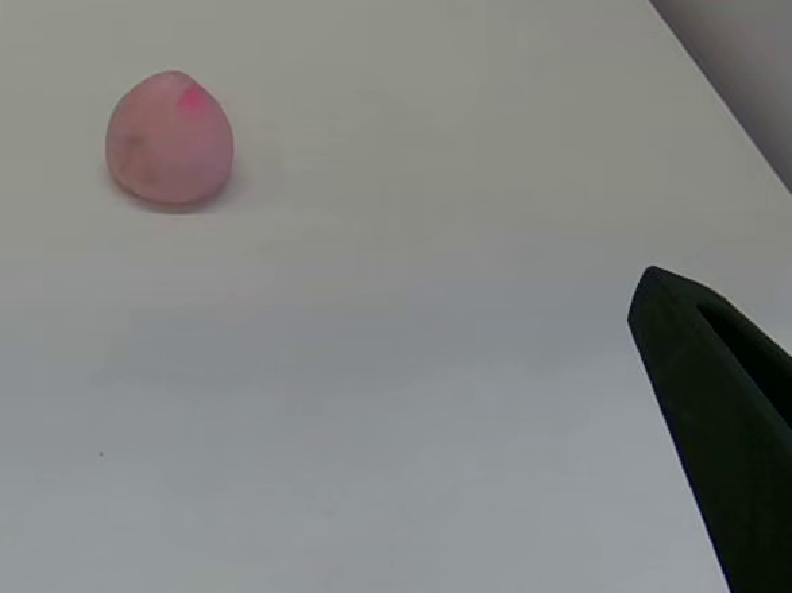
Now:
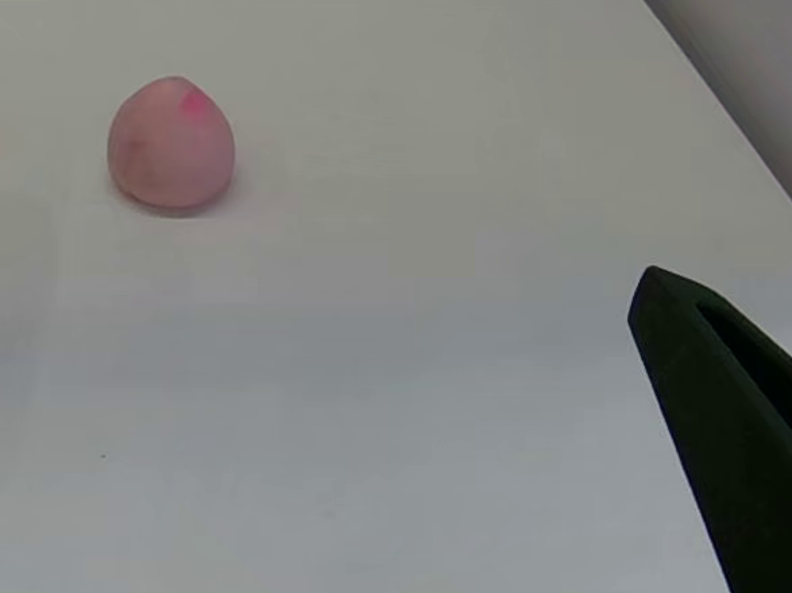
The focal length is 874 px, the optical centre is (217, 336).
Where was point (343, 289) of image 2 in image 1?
[342, 286]
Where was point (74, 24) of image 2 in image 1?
[73, 20]
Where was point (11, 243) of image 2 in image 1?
[9, 240]
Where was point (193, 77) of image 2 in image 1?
[191, 72]
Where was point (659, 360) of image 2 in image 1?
on the gripper
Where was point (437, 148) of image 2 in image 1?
[437, 145]
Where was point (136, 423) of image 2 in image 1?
[134, 422]
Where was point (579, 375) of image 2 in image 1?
[579, 373]
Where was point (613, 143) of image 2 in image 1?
[614, 140]
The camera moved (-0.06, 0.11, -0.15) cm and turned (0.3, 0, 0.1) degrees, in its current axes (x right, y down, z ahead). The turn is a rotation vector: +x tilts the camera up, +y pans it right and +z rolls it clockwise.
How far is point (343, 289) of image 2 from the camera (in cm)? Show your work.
Match in image 1: (342, 286)
Lens distortion: small
Without the rotation = (342, 286) rotated by (-0.3, 0, -0.1) degrees = (342, 290)
Parallax in x = 342 - 343 = -1 px, too small to triangulate
Estimated depth ≈ 37.1 cm
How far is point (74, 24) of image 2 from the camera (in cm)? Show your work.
Match in image 1: (73, 20)
Lens distortion: small
Without the rotation = (73, 20) rotated by (-0.3, 0, -0.1) degrees = (73, 25)
Parallax in x = 73 - 74 = -1 px, too small to triangulate
Estimated depth ≈ 55.4 cm
